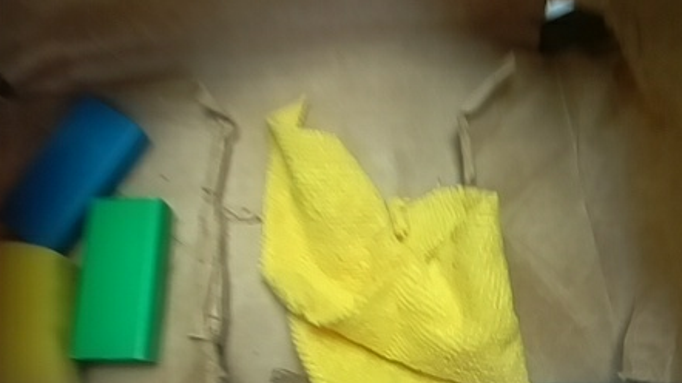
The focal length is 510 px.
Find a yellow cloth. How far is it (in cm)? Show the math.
Pixel: (392, 289)
Opposite edges: (279, 297), (503, 258)
Size in pixels = √((503 - 279)² + (297 - 258)²) = 227 px
Physical size ≈ 7.9 cm
Depth = focal length × physical size / size in pixels = 510 × 7.9 / 227 = 17.7 cm
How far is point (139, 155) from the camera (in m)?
0.211
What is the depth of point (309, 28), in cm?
22.0
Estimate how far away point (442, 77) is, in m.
0.221
